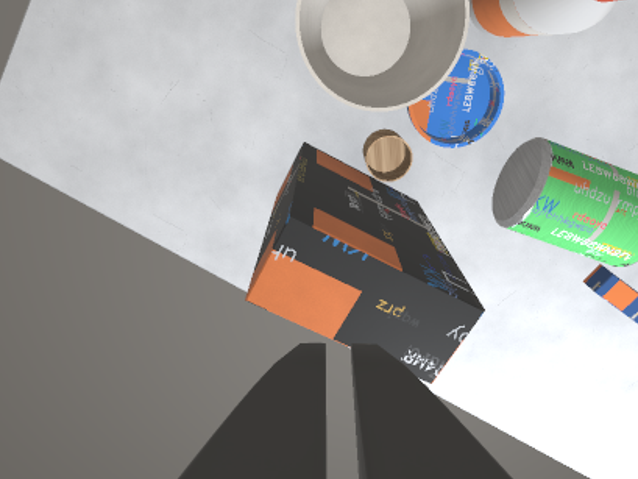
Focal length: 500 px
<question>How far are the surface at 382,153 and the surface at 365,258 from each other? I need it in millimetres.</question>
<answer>~189 millimeters</answer>
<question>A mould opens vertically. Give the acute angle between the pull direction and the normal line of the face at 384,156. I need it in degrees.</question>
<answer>~0 degrees</answer>
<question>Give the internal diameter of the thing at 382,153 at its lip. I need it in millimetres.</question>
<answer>~34 millimeters</answer>
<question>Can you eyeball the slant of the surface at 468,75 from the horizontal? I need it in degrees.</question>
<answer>~0 degrees</answer>
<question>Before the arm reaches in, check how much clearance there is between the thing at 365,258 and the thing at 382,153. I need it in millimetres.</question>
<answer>~6 millimeters</answer>
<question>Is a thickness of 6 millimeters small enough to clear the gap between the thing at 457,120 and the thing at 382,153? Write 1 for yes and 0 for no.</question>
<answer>1</answer>
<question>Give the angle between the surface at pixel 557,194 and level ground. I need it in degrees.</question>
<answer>~8 degrees</answer>
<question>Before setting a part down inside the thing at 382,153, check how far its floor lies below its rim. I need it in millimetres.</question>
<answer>~27 millimeters</answer>
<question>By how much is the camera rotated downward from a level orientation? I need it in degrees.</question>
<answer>~69 degrees</answer>
